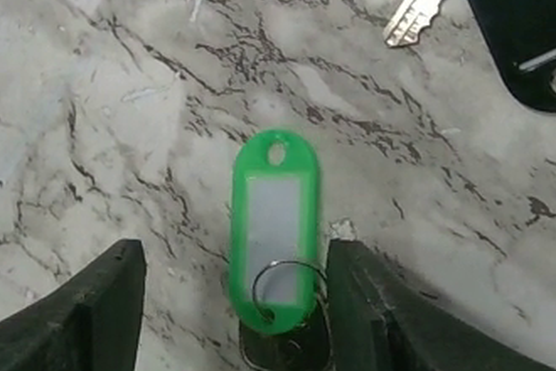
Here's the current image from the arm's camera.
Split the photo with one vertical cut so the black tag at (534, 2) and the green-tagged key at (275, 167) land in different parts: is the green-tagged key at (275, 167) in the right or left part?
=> Left.
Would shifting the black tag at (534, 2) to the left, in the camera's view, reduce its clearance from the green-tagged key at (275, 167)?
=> Yes.
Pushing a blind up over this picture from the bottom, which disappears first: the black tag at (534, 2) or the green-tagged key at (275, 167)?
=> The green-tagged key.
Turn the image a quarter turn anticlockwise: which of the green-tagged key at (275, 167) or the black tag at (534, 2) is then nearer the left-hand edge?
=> The black tag.
